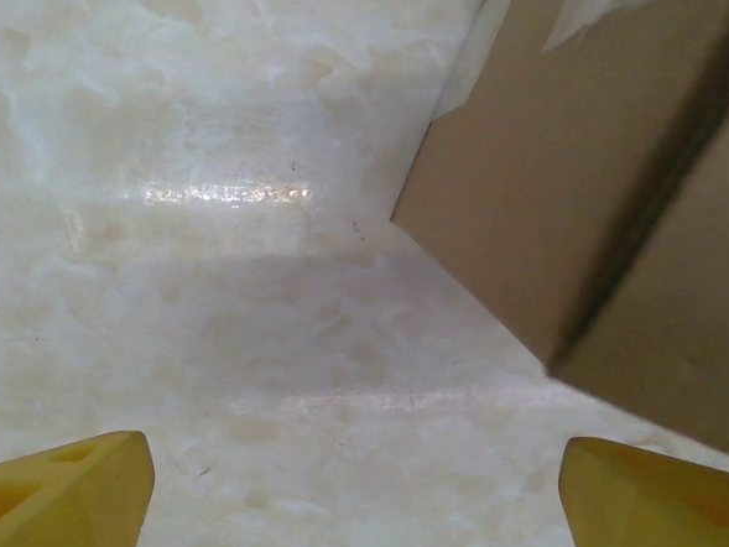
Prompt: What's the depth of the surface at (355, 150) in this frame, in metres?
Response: 0.21 m

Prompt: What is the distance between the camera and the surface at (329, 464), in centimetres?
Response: 24 cm

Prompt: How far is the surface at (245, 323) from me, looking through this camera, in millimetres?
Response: 220 mm

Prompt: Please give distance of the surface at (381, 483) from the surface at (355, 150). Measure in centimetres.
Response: 16 cm

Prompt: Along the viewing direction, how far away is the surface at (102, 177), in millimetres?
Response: 204 mm

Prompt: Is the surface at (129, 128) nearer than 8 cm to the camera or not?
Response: No

